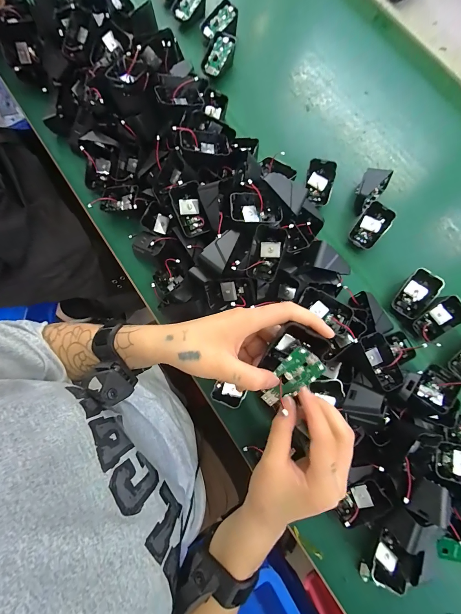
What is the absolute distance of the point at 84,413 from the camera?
0.823 ft

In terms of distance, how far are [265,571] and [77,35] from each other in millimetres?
933

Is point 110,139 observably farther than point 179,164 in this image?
Yes

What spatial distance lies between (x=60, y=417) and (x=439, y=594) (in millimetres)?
509

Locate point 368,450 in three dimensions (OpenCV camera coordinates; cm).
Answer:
(17.7, 18.4, 35.4)

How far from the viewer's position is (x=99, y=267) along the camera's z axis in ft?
1.91

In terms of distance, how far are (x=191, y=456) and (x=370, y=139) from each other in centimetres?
62.4

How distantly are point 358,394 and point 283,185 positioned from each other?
28.8cm

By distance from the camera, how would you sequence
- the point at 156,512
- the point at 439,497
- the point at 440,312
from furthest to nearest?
the point at 440,312 → the point at 439,497 → the point at 156,512

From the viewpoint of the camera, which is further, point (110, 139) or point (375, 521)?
point (110, 139)

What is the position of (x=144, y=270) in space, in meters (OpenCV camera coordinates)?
(-0.138, -0.058, 0.458)

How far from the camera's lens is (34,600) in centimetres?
14.6

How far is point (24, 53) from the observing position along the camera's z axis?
51.4 cm

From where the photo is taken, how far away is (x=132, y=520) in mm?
225

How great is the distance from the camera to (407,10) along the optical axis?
586 mm

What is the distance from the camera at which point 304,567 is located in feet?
3.06

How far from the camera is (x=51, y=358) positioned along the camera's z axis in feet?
1.04

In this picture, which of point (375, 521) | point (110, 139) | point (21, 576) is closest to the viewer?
point (21, 576)

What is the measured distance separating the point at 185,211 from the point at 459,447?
48.0 cm

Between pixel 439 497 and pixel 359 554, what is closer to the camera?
pixel 439 497

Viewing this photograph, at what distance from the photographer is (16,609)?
0.14 meters

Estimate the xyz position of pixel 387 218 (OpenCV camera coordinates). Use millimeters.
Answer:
(242, -136, 437)

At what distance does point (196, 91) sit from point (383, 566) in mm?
714
